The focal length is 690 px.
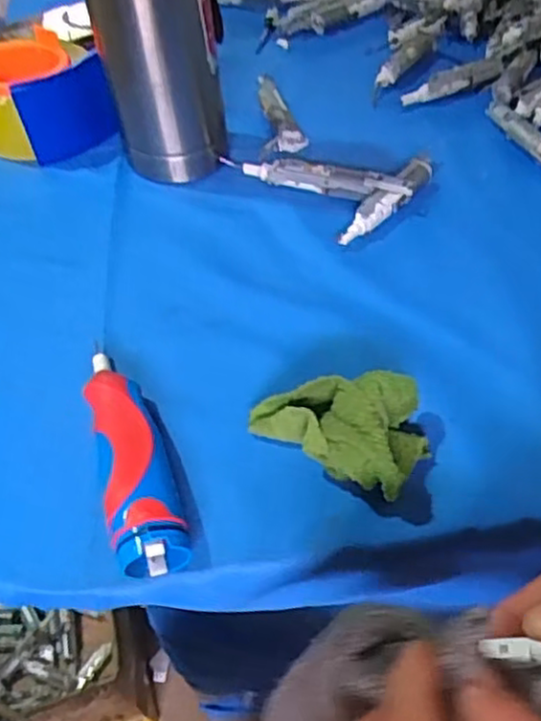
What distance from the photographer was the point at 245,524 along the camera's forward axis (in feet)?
1.174

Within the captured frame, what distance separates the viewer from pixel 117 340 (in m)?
0.462

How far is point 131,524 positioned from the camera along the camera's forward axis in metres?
0.334

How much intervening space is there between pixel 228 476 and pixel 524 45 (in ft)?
1.659

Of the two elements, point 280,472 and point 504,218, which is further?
point 504,218

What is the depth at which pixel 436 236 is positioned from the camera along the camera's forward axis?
0.513m

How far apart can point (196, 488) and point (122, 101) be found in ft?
0.987

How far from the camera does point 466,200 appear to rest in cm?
53.7

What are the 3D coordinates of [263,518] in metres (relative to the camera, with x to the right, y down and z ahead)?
(-0.002, 0.085, 0.359)

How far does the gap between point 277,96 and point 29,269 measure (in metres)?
0.248

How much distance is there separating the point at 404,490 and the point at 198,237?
25.2 centimetres

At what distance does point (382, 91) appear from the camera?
2.101ft

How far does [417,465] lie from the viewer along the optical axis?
14.62 inches

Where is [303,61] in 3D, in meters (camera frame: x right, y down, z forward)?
(0.037, -0.265, 0.692)

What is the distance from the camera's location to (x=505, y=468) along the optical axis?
1.212 ft

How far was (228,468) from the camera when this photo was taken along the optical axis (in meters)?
0.386

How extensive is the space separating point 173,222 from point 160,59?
0.102 metres

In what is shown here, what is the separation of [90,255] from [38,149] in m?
0.123

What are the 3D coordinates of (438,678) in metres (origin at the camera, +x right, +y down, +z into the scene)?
(0.054, 0.104, 0.206)
